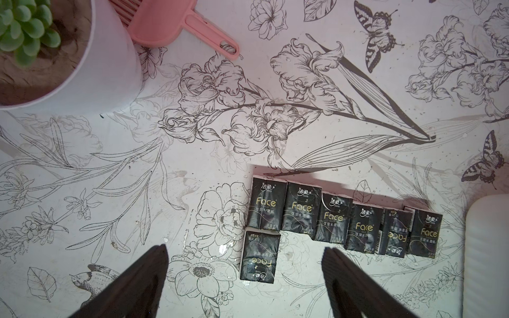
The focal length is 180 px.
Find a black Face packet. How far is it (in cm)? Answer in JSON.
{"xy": [336, 204], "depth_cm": 24.3}
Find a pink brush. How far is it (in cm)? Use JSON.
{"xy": [154, 20], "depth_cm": 22.9}
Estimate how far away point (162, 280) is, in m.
0.092
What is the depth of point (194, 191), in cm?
24.9
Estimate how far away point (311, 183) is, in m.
0.263
